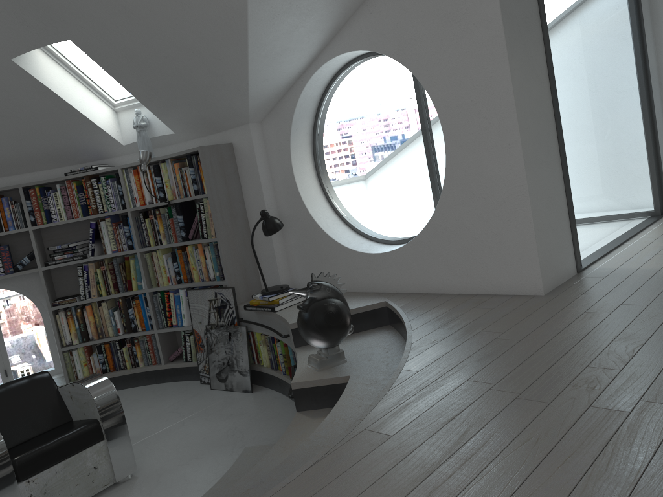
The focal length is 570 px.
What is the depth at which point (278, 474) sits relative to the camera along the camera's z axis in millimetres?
2269

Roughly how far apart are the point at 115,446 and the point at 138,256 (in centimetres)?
210

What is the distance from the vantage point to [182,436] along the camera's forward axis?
4.09 meters

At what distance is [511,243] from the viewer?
351cm

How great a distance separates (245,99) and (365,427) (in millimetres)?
2953

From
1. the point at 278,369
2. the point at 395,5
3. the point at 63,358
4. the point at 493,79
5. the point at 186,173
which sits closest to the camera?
the point at 493,79

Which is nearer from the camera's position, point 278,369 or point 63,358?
point 278,369

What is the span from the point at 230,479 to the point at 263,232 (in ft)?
6.67

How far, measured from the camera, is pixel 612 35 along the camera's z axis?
2436 cm

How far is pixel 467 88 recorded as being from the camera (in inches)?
138

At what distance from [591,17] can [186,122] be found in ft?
80.5

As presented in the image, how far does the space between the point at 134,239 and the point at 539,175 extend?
11.7ft

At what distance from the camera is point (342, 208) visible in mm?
21589

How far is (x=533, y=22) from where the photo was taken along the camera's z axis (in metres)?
3.55

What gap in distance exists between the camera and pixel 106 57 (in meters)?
4.24

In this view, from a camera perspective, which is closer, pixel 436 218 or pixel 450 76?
pixel 450 76

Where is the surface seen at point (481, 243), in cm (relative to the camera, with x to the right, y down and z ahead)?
(95, 8, 365)

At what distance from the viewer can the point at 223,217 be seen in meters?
4.85

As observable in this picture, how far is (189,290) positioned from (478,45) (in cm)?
317

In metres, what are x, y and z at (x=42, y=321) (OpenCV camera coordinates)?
(-14.39, 4.52, 28.57)

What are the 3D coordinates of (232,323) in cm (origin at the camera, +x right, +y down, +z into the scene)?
(-84, 78, 484)

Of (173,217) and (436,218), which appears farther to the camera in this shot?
(173,217)

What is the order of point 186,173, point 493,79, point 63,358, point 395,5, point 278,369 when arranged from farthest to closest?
point 63,358 → point 186,173 → point 278,369 → point 395,5 → point 493,79
